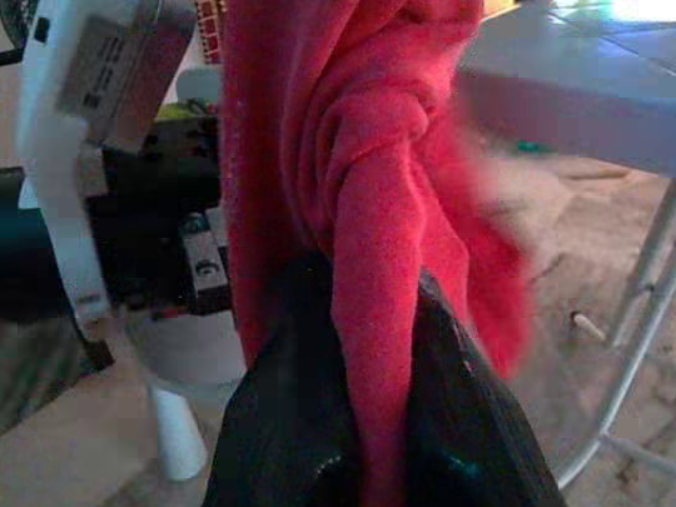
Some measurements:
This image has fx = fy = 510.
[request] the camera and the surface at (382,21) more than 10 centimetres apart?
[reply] no
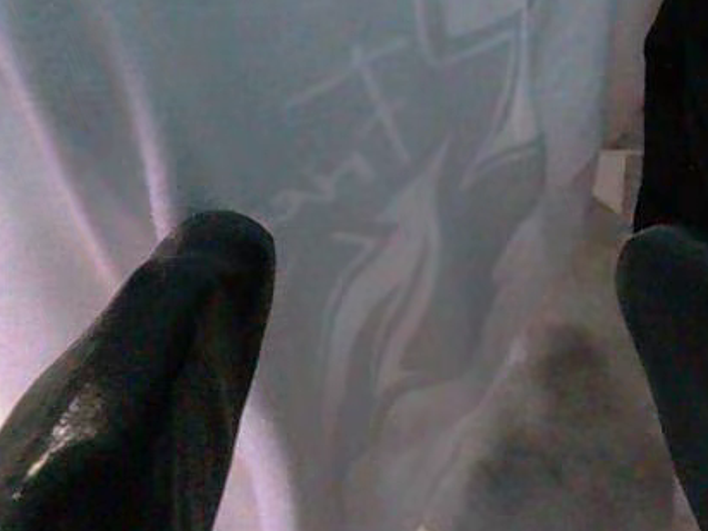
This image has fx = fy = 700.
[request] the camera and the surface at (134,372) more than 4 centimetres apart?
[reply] yes
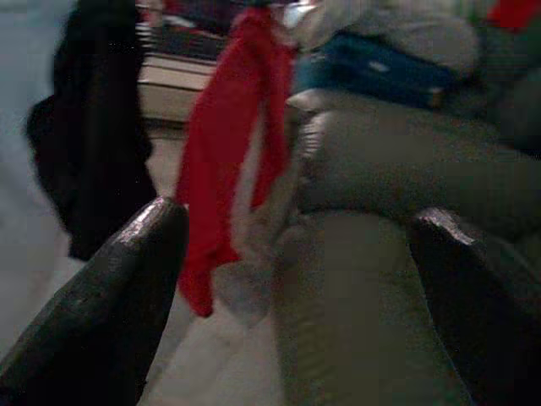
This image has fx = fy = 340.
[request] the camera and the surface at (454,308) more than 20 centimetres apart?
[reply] no
